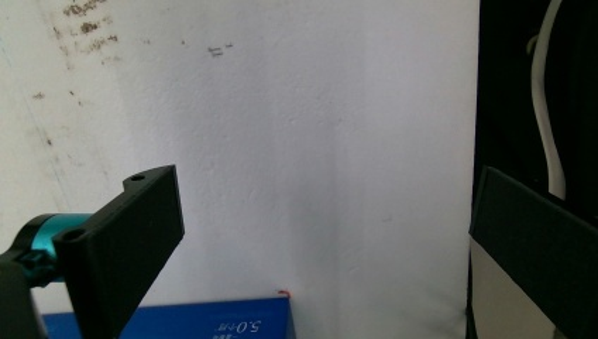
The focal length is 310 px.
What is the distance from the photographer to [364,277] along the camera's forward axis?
24.5 cm

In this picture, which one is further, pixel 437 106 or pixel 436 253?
pixel 436 253

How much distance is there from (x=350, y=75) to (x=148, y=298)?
23.9 centimetres

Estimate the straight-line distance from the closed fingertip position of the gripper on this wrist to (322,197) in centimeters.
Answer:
11.2

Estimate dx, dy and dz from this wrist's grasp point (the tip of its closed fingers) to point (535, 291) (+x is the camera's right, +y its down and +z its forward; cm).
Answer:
(4.9, 2.3, -3.9)

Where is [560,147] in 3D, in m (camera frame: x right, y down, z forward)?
(0.241, -0.020, 0.280)

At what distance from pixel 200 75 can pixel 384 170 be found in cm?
14.0

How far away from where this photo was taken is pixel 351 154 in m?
0.21

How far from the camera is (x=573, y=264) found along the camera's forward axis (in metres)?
0.07

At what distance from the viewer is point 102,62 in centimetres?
19.9

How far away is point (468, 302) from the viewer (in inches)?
10.07

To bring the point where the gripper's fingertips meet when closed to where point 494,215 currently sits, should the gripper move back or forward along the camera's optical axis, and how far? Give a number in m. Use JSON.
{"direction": "back", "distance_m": 0.026}

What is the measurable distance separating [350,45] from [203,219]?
0.16m

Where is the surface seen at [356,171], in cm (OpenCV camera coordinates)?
(4.0, 0.1, 21.8)

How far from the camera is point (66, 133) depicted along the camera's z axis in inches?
8.41

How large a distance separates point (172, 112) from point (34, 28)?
0.10 m

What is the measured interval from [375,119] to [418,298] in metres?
0.15

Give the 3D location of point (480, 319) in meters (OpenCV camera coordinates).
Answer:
(0.170, 0.141, 0.285)

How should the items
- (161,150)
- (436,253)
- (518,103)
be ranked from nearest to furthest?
(161,150) < (436,253) < (518,103)

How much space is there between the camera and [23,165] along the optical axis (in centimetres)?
22.2

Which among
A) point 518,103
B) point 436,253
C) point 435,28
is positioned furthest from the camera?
point 518,103

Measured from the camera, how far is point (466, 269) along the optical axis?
9.50 inches

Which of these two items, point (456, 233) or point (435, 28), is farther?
point (456, 233)

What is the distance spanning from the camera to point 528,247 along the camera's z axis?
76 mm

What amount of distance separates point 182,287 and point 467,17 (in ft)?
0.93

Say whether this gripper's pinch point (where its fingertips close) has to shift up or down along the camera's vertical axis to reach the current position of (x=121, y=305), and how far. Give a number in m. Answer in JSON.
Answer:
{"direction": "down", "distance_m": 0.022}

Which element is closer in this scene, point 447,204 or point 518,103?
point 447,204
